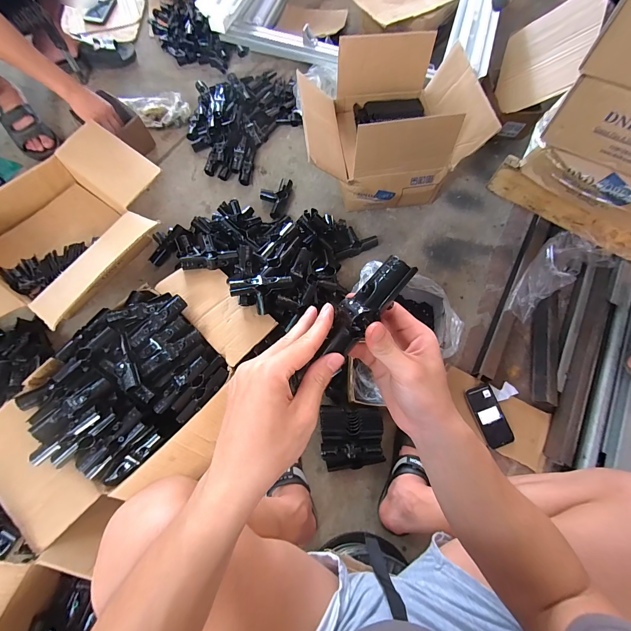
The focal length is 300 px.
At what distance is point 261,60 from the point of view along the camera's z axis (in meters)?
1.155

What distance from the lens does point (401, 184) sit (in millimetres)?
835

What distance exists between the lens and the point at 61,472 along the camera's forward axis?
52.7cm

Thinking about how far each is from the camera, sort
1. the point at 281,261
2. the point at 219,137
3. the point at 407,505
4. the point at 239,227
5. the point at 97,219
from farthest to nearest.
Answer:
the point at 219,137
the point at 97,219
the point at 239,227
the point at 281,261
the point at 407,505

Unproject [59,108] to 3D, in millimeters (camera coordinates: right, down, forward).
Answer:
(-868, -703, 1002)

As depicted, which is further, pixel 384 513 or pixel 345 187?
pixel 345 187

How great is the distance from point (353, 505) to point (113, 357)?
595 mm

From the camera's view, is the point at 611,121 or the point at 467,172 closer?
the point at 611,121

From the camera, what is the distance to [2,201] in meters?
0.737

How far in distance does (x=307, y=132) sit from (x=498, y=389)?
80.3cm

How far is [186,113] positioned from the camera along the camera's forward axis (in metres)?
1.021

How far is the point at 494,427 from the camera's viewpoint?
0.712m

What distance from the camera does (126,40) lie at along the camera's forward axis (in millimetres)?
1138

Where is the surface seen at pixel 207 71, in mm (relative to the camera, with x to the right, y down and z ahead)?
(-406, -920, 1116)

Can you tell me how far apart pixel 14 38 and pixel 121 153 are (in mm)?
388

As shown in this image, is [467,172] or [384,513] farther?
[467,172]

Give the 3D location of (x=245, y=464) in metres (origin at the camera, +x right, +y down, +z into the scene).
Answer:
(-0.050, 0.106, 0.210)

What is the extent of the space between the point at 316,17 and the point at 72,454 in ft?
5.727

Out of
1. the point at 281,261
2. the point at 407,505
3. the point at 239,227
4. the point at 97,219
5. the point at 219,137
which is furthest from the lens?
the point at 219,137

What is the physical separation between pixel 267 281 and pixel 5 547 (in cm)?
75.8

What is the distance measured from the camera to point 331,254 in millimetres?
849

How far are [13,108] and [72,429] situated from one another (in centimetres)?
109.4

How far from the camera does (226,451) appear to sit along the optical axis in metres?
0.217
